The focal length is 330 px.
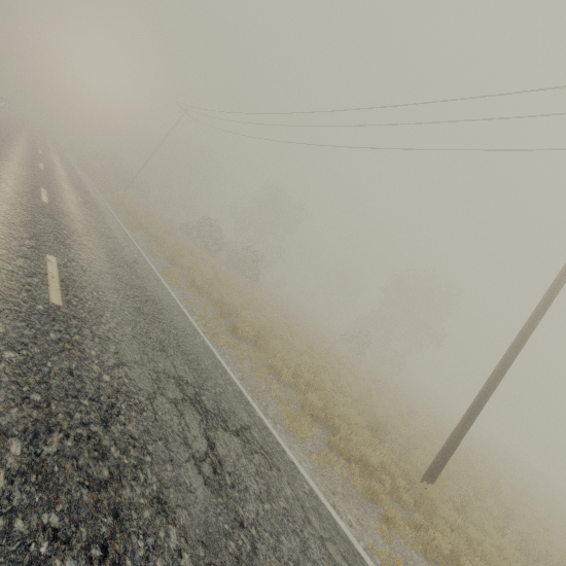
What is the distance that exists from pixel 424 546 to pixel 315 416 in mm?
3428

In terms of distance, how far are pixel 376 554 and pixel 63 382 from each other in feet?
16.0

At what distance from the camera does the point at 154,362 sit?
5.50 metres

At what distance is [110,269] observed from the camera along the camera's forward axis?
8594 mm

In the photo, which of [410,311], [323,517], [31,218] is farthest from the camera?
[410,311]

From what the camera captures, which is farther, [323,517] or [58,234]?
[58,234]

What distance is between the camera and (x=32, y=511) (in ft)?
7.92

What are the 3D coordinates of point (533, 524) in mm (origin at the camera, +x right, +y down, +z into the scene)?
(8762, 8403, 11345)

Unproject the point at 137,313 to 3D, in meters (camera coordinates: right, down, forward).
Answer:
(-3.00, 0.62, 7.00)

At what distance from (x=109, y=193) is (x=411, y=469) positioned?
2876 centimetres

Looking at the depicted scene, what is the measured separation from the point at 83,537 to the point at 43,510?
0.34m

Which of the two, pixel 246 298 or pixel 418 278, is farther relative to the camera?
pixel 418 278

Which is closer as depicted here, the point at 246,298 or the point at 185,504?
the point at 185,504

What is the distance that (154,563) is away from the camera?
259cm

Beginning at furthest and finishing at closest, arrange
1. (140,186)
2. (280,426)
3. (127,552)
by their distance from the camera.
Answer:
(140,186) → (280,426) → (127,552)

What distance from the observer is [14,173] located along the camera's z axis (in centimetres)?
1181

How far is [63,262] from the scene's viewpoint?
695 cm

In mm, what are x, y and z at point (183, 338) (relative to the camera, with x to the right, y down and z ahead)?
(-2192, 1215, 7484)

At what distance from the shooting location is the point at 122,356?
5.05 metres

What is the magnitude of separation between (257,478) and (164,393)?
1729mm

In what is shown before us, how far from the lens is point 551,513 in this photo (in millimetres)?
16305
